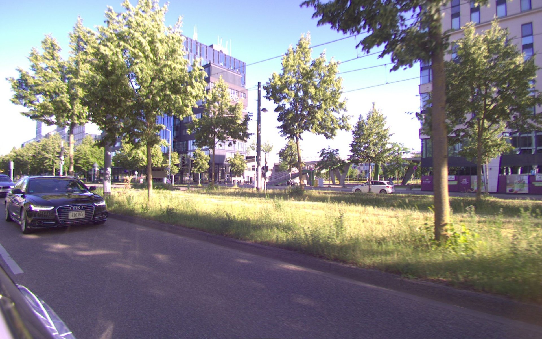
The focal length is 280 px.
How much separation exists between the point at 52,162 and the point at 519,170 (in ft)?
264

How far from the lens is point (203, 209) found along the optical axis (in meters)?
9.28

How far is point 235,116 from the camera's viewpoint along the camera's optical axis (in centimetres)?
2402

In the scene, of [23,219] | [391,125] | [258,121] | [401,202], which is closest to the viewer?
[23,219]

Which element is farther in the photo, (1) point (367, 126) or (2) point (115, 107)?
(1) point (367, 126)

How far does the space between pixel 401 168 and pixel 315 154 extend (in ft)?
66.3

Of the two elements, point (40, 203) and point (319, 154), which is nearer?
point (40, 203)

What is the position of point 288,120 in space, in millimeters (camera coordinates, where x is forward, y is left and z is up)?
(23071, -1736, 3830)

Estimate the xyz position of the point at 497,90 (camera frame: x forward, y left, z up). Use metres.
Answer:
(14.10, -11.53, 3.81)

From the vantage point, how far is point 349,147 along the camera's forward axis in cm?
3033

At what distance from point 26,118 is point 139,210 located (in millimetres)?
12688

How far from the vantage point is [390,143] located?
2851cm

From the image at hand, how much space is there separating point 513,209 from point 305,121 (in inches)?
535

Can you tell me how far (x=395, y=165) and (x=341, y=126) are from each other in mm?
43747

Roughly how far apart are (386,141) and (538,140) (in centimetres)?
1679

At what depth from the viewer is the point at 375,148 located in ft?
92.1

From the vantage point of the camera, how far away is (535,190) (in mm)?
30021

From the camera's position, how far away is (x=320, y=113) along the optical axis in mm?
19129

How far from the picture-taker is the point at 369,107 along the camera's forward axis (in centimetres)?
2835

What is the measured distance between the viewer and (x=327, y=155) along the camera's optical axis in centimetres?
4821

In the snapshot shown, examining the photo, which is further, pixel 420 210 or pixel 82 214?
pixel 420 210

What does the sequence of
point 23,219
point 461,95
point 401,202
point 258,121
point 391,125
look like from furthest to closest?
point 391,125
point 258,121
point 401,202
point 461,95
point 23,219

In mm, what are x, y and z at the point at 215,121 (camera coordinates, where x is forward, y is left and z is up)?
(24168, 4429, 3890)
